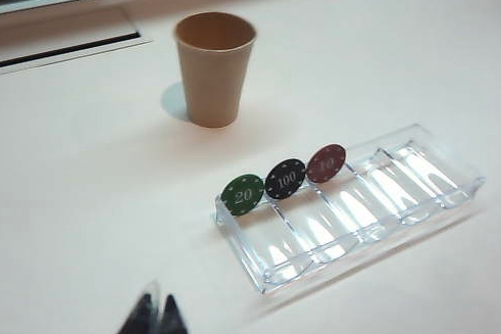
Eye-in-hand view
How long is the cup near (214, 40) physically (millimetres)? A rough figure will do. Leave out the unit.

107

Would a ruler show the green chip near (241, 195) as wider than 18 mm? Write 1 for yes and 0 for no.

1

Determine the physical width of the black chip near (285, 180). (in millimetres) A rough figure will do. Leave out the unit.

38

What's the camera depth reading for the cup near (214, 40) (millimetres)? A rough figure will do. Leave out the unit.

449

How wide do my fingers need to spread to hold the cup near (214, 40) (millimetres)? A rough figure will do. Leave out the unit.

59

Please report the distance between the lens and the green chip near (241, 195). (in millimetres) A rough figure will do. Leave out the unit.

358

